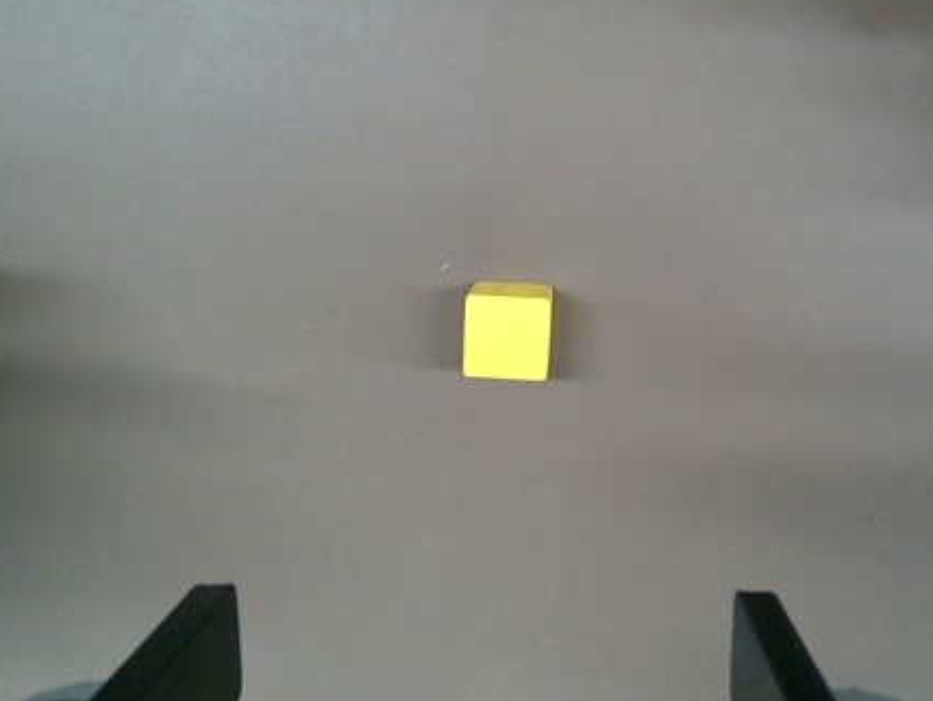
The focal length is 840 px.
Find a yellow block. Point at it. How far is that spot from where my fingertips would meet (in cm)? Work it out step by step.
Where the fingertips would meet: at (493, 612), depth ≈ 16.4 cm
Yellow block: at (507, 329), depth ≈ 48.6 cm
Forward = object depth - fingertip depth = 48.6 - 16.4 = 32.2 cm
Right of the fingertips ≈ -1.3 cm
Down from the fingertips ≈ -4.6 cm
Straight-line distance = sqrt(forward^2 + right^2 + down^2) = sqrt(32.2^2 + (-1.3)^2 + (-4.6)^2) = 32.6 cm
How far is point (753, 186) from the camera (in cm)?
51.5
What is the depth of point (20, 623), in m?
0.594
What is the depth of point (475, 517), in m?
0.565
